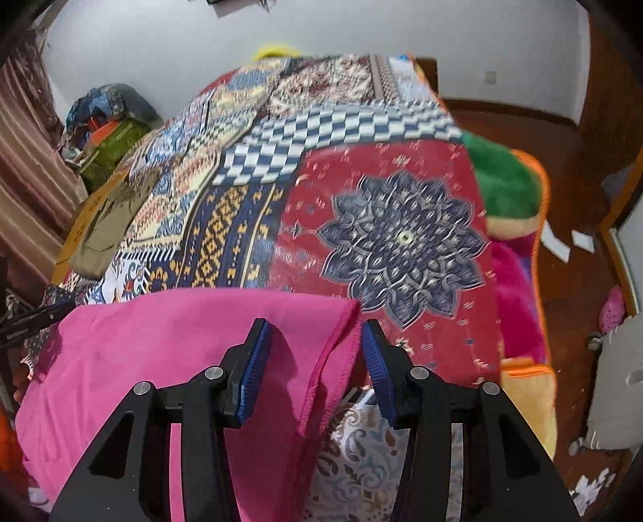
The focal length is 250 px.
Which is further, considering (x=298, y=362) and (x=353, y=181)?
(x=353, y=181)

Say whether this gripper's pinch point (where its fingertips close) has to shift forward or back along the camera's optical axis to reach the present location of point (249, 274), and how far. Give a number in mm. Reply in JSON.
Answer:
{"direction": "forward", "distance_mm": 42}

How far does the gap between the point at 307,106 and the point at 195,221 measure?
21.6 cm

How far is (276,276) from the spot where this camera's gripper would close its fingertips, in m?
0.06

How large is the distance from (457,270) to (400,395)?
10.9 cm

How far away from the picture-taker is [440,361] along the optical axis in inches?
4.82

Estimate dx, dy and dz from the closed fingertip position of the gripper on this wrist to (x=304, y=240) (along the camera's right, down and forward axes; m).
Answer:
(-0.008, -0.055, 0.046)

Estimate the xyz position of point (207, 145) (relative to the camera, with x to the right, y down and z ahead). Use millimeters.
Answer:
(-128, -145, 254)

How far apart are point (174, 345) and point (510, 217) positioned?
26.2 cm

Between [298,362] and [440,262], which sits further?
[440,262]

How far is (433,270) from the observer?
14.9 cm

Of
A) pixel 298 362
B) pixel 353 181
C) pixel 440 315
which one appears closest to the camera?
pixel 298 362

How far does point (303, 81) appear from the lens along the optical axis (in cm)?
32.8

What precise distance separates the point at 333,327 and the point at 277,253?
76 millimetres

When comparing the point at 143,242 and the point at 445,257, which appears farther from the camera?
the point at 143,242

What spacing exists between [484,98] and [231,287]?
5.684 feet

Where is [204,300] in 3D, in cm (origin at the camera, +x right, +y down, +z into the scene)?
(-6.5, 2.0, 13.7)

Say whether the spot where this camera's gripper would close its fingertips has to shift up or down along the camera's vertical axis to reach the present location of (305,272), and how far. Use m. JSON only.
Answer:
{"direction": "up", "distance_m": 0.033}

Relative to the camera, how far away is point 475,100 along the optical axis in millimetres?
1012

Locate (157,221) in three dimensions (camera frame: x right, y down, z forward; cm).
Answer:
(-17.6, -5.1, 23.6)

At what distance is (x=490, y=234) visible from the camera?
15.9 cm

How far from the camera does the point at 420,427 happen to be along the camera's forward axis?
52 millimetres

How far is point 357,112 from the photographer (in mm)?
231

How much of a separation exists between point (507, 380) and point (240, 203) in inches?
9.73

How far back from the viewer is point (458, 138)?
0.606 feet

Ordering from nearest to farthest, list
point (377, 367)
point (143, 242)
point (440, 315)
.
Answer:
1. point (377, 367)
2. point (440, 315)
3. point (143, 242)

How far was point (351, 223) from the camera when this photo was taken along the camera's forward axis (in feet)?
0.58
